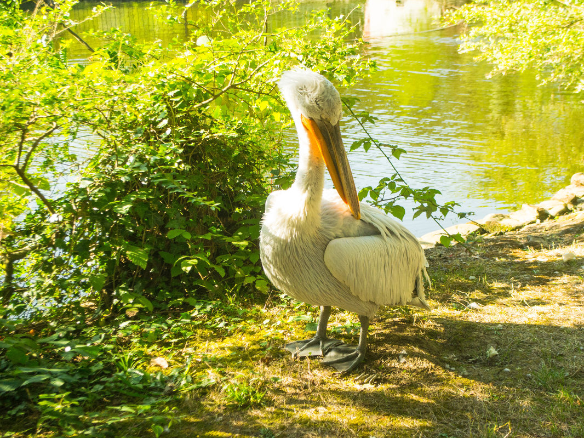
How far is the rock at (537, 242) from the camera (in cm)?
514.5
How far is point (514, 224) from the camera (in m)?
6.24
